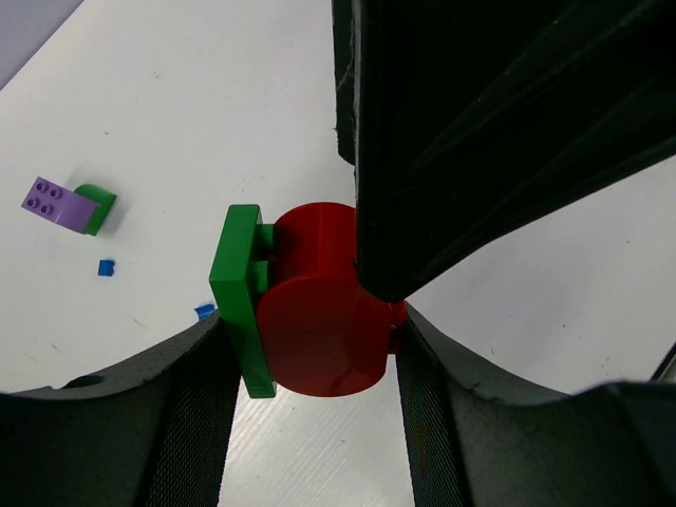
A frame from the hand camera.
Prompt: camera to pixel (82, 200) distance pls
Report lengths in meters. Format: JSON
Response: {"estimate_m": 0.370}

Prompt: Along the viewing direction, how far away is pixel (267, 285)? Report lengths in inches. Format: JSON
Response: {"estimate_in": 4.3}

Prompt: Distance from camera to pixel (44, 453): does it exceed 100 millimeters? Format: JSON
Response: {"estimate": false}

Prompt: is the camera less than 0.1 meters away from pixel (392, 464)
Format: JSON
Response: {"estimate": false}

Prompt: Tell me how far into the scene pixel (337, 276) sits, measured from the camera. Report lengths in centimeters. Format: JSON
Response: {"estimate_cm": 10.6}

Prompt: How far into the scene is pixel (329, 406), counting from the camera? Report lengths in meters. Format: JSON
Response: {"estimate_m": 0.359}

